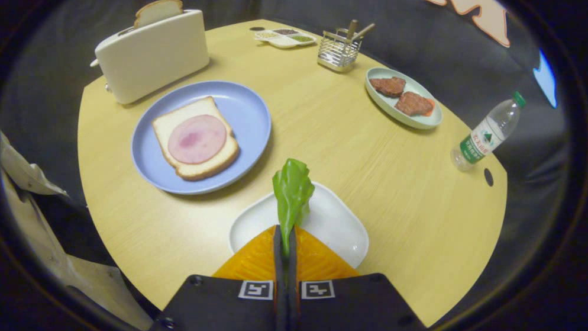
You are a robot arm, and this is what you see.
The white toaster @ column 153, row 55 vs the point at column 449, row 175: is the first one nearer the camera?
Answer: Yes
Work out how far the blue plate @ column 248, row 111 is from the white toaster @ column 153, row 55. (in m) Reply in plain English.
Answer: Taking depth into account, the blue plate @ column 248, row 111 and the white toaster @ column 153, row 55 are 0.22m apart.
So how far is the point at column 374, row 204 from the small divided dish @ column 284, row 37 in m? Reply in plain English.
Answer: Measured point to point, the point at column 374, row 204 and the small divided dish @ column 284, row 37 are 0.55m apart.
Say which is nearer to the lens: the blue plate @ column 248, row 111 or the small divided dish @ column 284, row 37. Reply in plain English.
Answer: Of the small divided dish @ column 284, row 37 and the blue plate @ column 248, row 111, the one nearer the lens is the blue plate.
